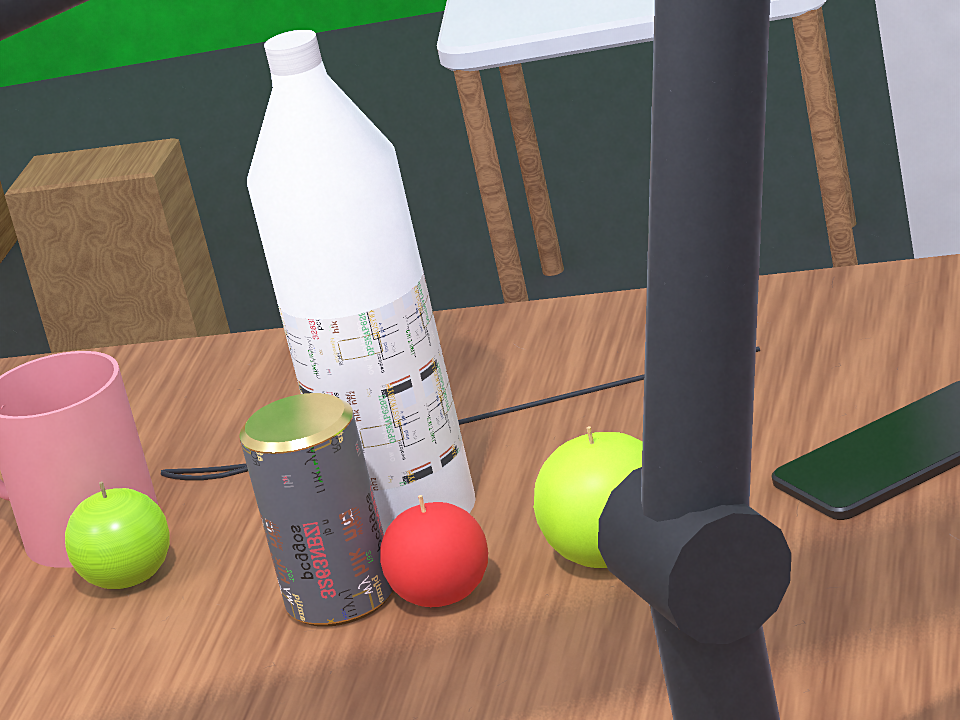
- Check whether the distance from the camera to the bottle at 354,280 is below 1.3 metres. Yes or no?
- no
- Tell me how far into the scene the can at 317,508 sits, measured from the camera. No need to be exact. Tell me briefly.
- Maybe 1.6 metres.
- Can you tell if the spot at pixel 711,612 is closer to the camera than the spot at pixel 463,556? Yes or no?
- yes
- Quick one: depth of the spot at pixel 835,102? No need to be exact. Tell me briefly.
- Roughly 3.6 metres from the viewpoint.
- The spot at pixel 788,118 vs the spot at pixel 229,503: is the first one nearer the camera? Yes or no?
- no
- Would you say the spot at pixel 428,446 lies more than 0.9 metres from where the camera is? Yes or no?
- yes
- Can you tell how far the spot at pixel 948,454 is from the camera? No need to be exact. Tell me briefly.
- Roughly 1.7 metres from the viewpoint.
